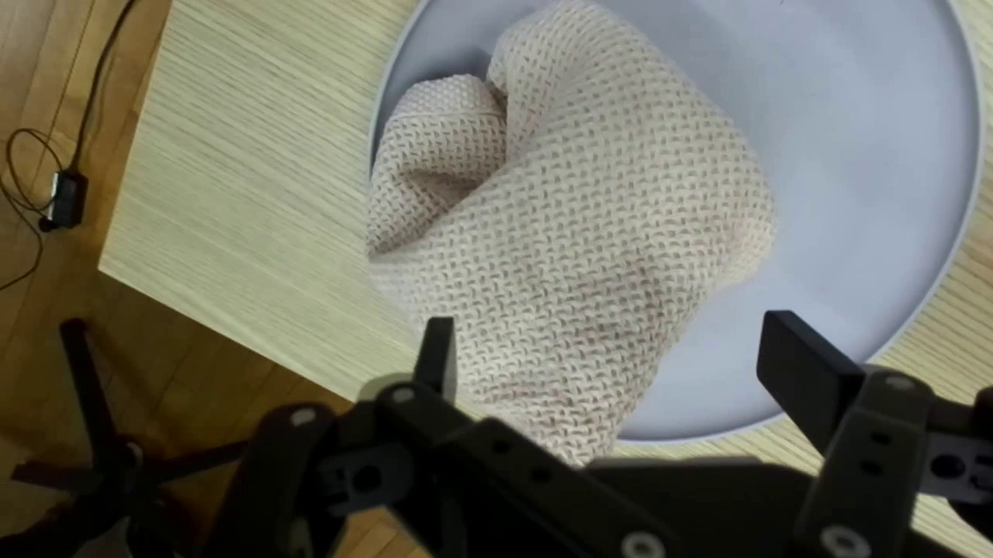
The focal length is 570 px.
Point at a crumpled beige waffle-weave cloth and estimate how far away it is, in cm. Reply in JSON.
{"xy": [574, 217], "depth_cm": 18.6}
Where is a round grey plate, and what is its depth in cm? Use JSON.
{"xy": [853, 170], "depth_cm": 25.1}
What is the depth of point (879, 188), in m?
0.252
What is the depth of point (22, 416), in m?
1.355
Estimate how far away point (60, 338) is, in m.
1.248
